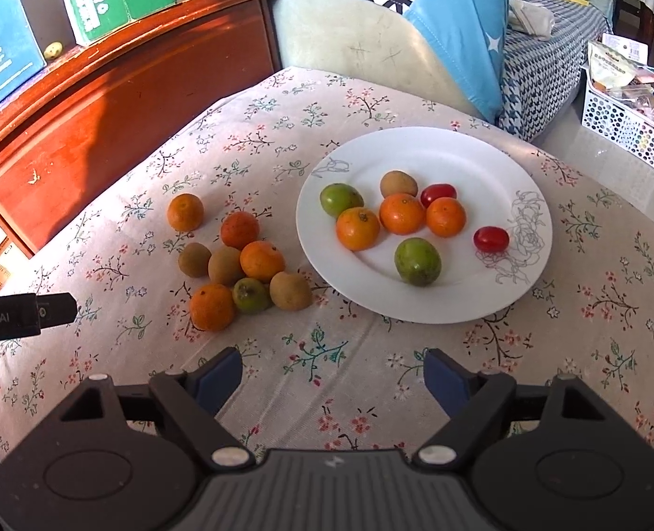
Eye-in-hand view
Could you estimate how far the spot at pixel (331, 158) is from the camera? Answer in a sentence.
Looking through the camera, the spot at pixel (331, 158) is about 0.311 m away.

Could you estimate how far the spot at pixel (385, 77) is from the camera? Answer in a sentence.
Looking through the camera, the spot at pixel (385, 77) is about 0.391 m away.

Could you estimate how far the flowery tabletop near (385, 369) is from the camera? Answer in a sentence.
Looking through the camera, the flowery tabletop near (385, 369) is about 0.210 m away.

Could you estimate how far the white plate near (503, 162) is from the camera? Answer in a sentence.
Looking through the camera, the white plate near (503, 162) is about 0.283 m away.

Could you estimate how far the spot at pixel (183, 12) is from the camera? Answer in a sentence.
Looking through the camera, the spot at pixel (183, 12) is about 0.309 m away.

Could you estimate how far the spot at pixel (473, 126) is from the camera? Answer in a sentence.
Looking through the camera, the spot at pixel (473, 126) is about 0.331 m away.

